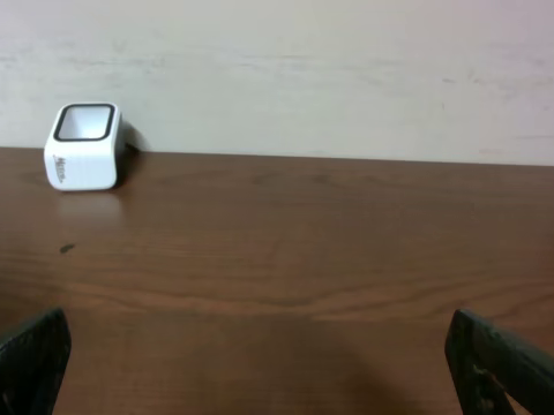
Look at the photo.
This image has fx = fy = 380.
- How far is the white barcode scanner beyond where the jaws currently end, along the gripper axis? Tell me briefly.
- Something like 0.386 m.
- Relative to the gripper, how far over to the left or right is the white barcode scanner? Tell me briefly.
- 0.216 m to the left.
